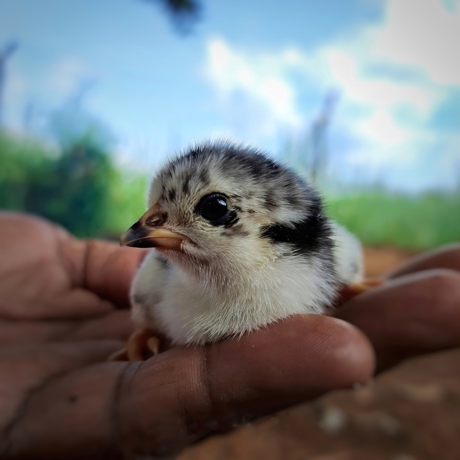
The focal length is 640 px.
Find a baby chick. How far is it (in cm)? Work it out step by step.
Pixel: (232, 248)
Endpoints: (135, 276), (337, 224)
Size in pixels = sqrt((337 - 135)^2 + (276 - 224)^2) = 209 px
Actual size: about 4.0 cm
Depth = focal length * actual size / size in pixels = 640 * 4.0 / 209 = 12.2 cm
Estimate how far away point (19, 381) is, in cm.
13.2
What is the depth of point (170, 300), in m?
0.132
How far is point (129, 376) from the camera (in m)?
0.122
